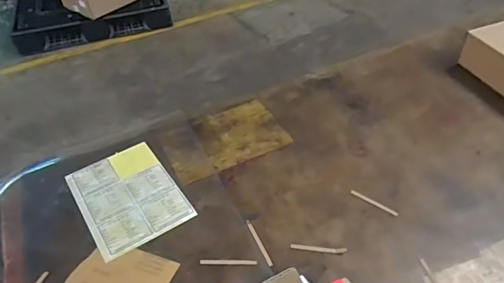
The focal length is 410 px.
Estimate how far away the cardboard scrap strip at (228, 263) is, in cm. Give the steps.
Edge pixels: (199, 262), (257, 262)
Physical span ≈ 9.8 cm
Span in pixels = 257 − 199 = 58 px
Depth = focal length × physical span ÷ span in pixels = 410 × 9.8 ÷ 58 = 69.3 cm
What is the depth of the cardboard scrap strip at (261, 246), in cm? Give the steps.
Edge pixels: (247, 220), (271, 266)
Physical span ≈ 9.1 cm
Span in pixels = √((271 − 247)² + (266 − 220)²) = 52 px
Depth = focal length × physical span ÷ span in pixels = 410 × 9.1 ÷ 52 = 71.8 cm
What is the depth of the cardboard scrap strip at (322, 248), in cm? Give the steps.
Edge pixels: (289, 246), (346, 251)
Physical span ≈ 9.7 cm
Span in pixels = √((346 − 289)² + (251 − 246)²) = 57 px
Depth = focal length × physical span ÷ span in pixels = 410 × 9.7 ÷ 57 = 69.8 cm
